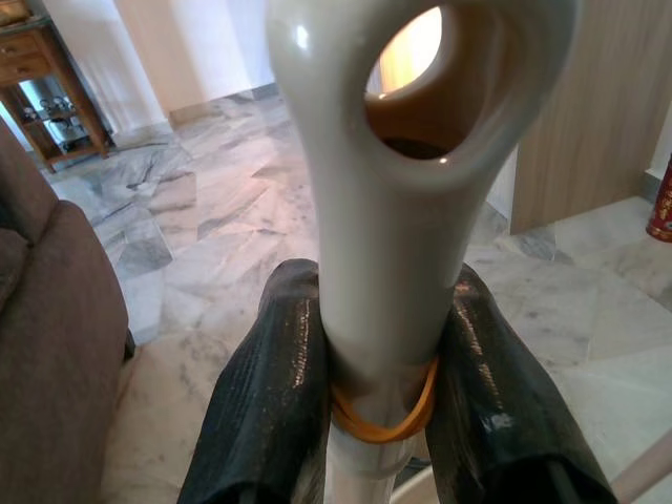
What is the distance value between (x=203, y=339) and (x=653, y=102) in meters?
1.356

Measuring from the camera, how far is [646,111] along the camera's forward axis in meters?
1.132

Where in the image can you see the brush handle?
(395, 209)

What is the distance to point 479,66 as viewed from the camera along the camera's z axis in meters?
0.068

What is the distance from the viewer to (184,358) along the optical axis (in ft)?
3.729

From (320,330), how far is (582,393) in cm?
98.8

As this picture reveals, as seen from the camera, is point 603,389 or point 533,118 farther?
point 603,389

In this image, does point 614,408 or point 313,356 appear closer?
point 313,356

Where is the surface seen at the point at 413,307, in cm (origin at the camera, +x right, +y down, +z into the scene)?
(1.0, 0.8, 6.2)

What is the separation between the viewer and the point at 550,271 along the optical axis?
3.750ft

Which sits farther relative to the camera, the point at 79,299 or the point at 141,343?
the point at 141,343

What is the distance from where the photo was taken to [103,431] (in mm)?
849

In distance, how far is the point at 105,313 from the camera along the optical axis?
37.82 inches

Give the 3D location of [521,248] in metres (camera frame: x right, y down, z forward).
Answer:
(0.518, -0.006, 1.233)

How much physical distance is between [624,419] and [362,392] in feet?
3.213

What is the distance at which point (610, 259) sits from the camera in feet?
3.735

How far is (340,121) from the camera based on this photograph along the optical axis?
6.5 cm

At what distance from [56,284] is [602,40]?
128.0 cm
